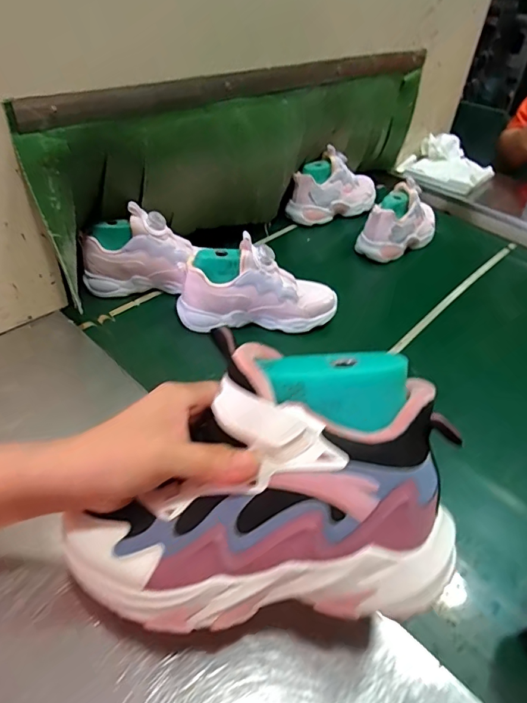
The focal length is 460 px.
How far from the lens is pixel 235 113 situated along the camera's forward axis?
2.079 ft

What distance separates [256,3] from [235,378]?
2.922ft

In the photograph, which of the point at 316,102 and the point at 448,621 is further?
the point at 316,102

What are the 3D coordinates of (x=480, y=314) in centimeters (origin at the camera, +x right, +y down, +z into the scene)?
(47.1, -8.1, 100.6)

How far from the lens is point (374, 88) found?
829mm

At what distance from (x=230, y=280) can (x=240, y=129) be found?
0.763ft

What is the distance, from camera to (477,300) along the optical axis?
39.02 inches

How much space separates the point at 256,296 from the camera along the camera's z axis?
1.982 ft

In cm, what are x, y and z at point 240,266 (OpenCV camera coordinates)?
(-2.9, -10.7, 57.9)

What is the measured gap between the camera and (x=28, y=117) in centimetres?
45.6

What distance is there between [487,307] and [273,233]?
1.651 feet

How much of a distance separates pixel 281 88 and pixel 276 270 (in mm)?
283

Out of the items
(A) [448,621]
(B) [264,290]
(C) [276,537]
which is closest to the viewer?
(C) [276,537]

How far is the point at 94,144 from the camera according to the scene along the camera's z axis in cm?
52.7

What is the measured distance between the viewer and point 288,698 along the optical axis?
12.11 inches

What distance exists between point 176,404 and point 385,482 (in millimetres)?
135

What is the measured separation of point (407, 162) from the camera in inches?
41.07

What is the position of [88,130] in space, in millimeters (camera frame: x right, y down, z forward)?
(-192, -242, 508)

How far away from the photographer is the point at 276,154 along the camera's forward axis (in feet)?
2.421

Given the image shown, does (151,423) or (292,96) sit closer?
(151,423)

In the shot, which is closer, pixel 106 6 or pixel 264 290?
pixel 264 290

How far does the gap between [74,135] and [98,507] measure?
40.6 centimetres

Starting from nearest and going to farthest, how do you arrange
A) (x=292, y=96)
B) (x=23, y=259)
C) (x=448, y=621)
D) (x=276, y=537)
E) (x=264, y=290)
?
(x=276, y=537), (x=448, y=621), (x=23, y=259), (x=264, y=290), (x=292, y=96)
